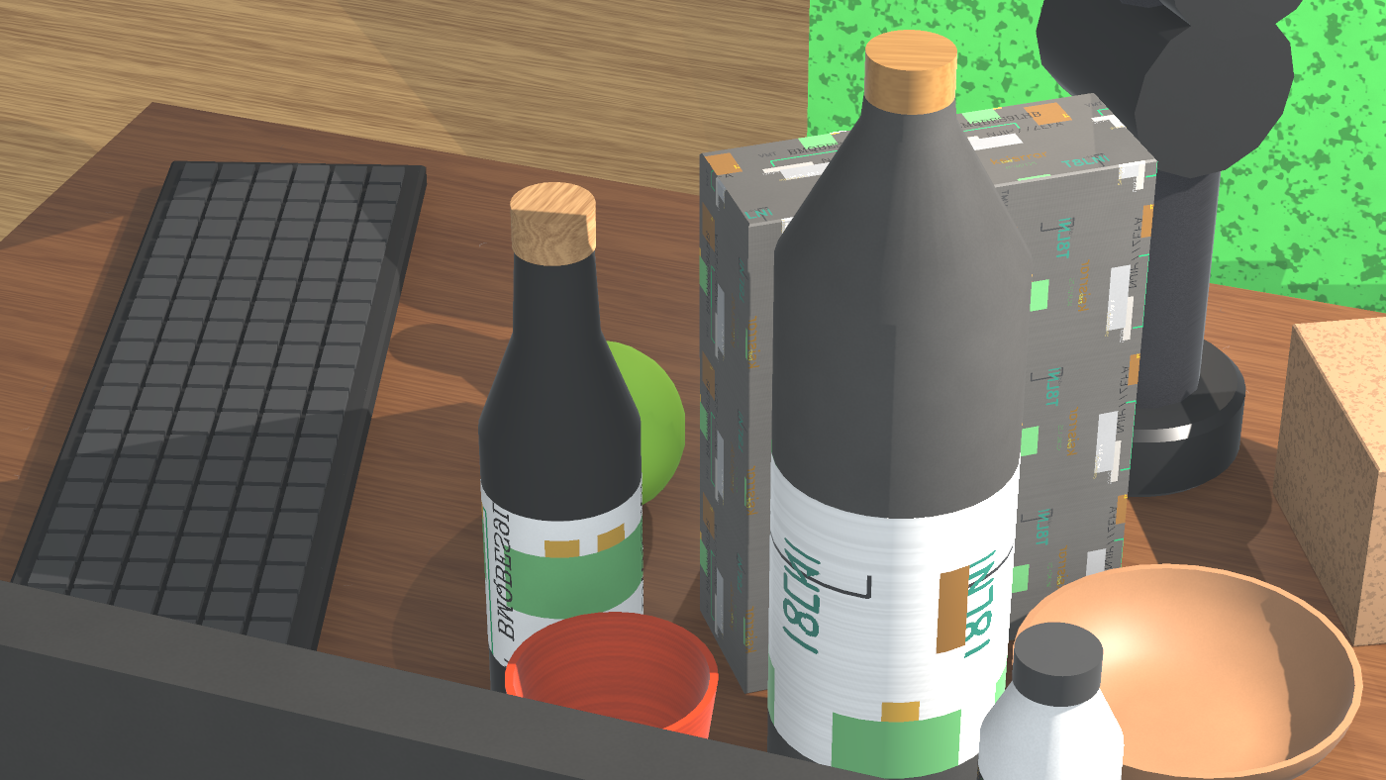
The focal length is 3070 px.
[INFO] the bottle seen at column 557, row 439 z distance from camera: 110 centimeters
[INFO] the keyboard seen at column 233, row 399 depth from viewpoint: 137 centimeters
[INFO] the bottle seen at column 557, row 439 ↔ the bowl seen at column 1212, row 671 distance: 30 centimeters
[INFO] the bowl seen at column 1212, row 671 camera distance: 122 centimeters
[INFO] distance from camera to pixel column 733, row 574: 120 centimeters
